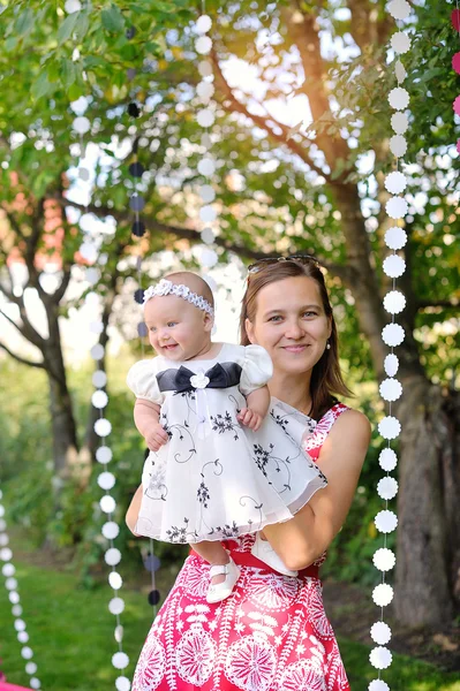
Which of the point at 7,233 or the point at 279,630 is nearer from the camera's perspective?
the point at 279,630

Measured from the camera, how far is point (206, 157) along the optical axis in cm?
205

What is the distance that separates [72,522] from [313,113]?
448cm

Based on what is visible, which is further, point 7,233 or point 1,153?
point 7,233

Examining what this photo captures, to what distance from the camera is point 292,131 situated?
2.30 metres

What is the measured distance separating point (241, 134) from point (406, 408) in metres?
2.35

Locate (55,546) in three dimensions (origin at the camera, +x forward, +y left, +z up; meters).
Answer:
(7.17, 1.59, -1.83)

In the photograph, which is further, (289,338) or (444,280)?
(444,280)

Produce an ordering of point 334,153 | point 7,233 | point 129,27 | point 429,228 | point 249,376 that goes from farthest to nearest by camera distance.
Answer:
1. point 7,233
2. point 429,228
3. point 334,153
4. point 129,27
5. point 249,376

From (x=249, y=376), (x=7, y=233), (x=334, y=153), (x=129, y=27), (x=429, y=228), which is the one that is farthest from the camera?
(x=7, y=233)

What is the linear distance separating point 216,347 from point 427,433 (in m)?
2.65

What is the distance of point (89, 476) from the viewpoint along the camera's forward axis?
267 inches

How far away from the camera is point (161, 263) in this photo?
21.6 ft

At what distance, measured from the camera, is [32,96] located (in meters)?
2.47

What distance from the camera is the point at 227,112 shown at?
4.35 m

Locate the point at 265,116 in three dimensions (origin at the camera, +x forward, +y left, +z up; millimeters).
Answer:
(3996, -182, 1162)

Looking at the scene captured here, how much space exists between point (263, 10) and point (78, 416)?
651cm

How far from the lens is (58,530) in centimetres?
658

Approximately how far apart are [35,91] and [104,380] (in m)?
0.87

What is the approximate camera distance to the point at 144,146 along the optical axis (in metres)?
5.52

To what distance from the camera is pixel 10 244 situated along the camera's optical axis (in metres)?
7.16

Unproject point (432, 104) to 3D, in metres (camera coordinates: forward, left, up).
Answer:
(2.43, -0.63, 0.75)

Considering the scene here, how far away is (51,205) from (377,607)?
3913mm
